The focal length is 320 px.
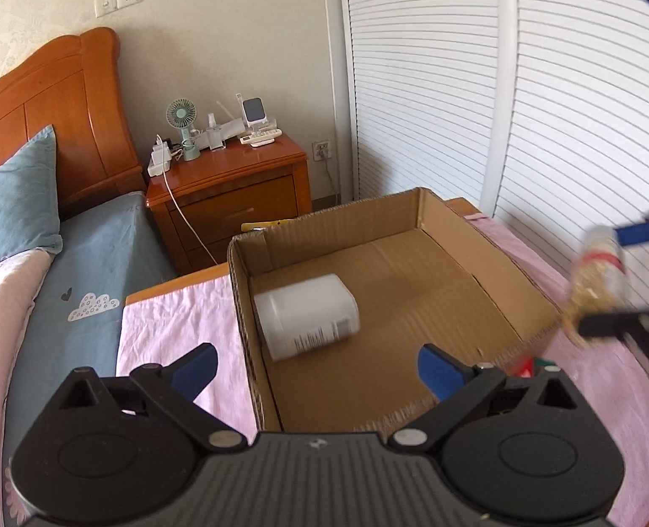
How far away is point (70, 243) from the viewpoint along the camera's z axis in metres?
0.658

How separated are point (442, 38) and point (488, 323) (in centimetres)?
70.7

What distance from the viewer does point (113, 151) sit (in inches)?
30.33

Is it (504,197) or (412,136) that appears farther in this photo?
(412,136)

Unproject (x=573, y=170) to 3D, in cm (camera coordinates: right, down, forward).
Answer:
(44.6, -16.9, 41.1)

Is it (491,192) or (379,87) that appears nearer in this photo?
(491,192)

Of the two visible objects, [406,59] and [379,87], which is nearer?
[406,59]

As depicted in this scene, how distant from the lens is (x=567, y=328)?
138mm

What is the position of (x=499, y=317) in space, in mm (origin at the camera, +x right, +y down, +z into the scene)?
(180, 54, 285)

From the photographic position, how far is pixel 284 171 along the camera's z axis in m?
0.872

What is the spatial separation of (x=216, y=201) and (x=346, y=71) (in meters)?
0.759

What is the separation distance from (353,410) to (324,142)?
1.235 meters

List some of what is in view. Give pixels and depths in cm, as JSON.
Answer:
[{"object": "open brown cardboard box", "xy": [406, 284], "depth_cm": 33.8}, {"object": "white plastic bottle", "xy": [307, 316], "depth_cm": 26.1}, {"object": "pink cloth", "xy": [174, 326], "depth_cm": 33.3}]

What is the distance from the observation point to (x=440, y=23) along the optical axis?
57.1 centimetres

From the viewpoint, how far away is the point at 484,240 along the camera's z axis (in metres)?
0.291

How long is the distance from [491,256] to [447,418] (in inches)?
10.47

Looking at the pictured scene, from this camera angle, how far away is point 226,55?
35.90 inches

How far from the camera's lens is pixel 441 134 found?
30.53 inches
